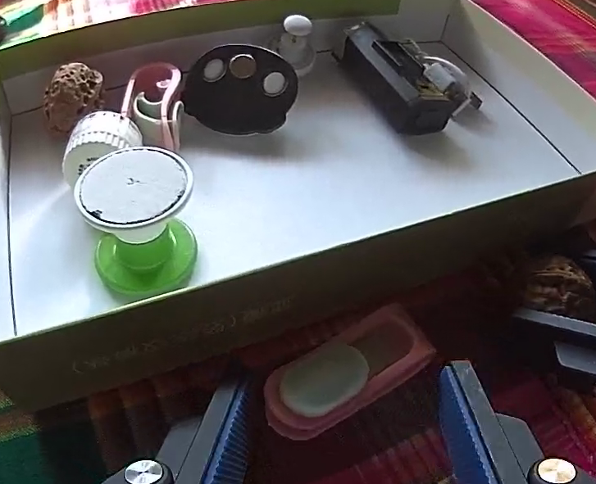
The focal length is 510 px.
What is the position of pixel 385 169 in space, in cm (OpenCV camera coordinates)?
(3.4, -2.8, 19.6)

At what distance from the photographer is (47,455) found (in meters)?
0.117

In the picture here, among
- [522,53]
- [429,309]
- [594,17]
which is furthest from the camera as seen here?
[594,17]

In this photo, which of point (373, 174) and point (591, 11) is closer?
point (373, 174)

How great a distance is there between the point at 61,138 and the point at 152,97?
0.140 ft

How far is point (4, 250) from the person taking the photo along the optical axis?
0.484 feet

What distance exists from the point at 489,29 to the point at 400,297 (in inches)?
6.50

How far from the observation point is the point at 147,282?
0.146 m

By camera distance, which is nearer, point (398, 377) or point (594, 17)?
point (398, 377)

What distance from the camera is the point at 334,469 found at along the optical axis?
0.124m

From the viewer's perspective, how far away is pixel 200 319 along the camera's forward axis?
0.392 feet

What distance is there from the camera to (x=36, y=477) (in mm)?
113

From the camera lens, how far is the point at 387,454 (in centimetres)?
12.7

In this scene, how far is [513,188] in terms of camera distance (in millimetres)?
197

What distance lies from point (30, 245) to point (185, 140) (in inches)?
2.91

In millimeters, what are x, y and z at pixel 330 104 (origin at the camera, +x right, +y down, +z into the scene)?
(14, -61, 219)

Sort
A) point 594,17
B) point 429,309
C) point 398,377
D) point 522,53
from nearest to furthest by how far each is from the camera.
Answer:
point 398,377
point 429,309
point 522,53
point 594,17

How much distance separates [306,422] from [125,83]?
0.174m

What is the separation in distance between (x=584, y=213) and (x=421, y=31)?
143mm

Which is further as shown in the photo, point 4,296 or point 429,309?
point 429,309

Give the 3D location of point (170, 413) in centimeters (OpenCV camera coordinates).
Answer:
(-3.5, 4.6, 13.0)

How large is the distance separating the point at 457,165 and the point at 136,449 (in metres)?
0.162

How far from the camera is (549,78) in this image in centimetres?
20.9
